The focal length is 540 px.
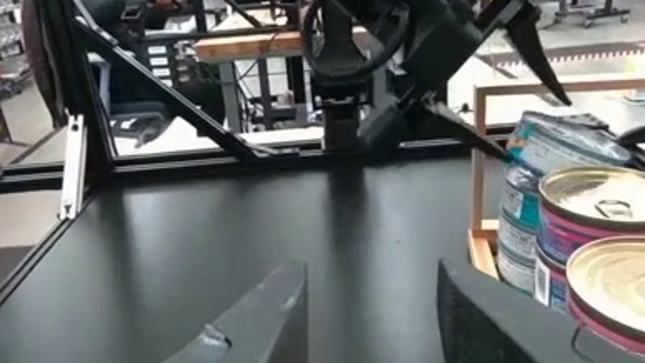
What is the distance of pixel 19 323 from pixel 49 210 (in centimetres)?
48.2

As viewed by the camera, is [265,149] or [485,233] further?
[265,149]

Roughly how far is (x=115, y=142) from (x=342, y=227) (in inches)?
20.65

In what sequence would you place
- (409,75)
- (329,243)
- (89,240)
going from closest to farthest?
1. (409,75)
2. (329,243)
3. (89,240)

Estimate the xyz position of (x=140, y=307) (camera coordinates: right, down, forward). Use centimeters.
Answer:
(-18.8, 13.0, 55.3)

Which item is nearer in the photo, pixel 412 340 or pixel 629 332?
pixel 629 332

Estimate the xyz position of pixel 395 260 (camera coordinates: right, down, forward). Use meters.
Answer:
(0.079, 0.085, 0.583)

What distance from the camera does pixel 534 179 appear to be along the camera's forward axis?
17.32 inches

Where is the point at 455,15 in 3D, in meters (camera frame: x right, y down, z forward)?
(0.090, -0.112, 0.371)

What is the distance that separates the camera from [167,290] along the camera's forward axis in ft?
1.901

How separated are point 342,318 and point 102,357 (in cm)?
21.9

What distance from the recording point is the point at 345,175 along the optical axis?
33.23 inches

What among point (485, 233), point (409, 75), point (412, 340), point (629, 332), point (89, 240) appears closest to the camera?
point (629, 332)

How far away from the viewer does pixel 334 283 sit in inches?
21.64

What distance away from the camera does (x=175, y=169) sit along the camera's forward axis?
3.061 ft

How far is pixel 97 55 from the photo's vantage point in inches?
35.86

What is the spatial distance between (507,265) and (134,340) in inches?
13.64

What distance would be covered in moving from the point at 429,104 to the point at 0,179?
917 mm

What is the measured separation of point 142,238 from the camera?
2.326 ft

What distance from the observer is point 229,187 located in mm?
855

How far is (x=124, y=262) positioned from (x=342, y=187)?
32.2cm

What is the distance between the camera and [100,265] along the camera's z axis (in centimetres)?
64.9

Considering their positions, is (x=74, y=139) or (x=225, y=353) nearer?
(x=225, y=353)
